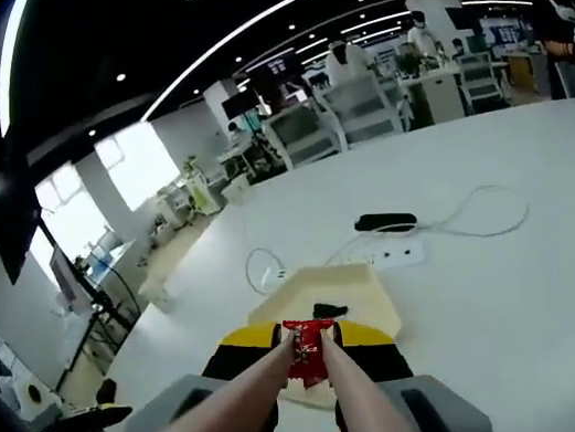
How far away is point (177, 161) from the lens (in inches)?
197.42

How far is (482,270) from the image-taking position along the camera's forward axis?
21.4cm

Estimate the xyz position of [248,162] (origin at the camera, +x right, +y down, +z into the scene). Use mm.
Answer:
(-649, -876, 3785)

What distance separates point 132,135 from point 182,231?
2.550 metres

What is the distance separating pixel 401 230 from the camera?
0.348m

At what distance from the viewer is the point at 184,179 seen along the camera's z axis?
381.0 cm

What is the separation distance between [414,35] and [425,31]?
203 mm

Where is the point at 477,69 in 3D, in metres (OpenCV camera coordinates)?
(1.947, -1.563, 1.456)

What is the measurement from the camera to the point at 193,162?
11.254ft

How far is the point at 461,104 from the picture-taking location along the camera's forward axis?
1724 mm

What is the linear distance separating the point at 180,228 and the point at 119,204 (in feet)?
4.640

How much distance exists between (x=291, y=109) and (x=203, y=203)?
8.908 feet

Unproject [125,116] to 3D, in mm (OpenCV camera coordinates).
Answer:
(-3675, -2173, 3937)

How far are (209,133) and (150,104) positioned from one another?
1.925 metres

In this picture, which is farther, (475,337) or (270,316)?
(270,316)

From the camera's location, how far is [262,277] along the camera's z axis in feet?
1.488

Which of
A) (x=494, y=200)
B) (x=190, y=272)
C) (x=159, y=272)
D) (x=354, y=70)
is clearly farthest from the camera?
(x=159, y=272)

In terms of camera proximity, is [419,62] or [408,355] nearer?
[408,355]

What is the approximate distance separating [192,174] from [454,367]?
13.197 feet

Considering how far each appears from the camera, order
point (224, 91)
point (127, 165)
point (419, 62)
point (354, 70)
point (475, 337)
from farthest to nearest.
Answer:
point (224, 91) > point (127, 165) > point (419, 62) > point (354, 70) > point (475, 337)

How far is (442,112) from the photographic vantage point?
6.175ft

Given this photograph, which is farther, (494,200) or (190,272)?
(190,272)

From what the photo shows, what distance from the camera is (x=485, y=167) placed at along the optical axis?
35.4cm
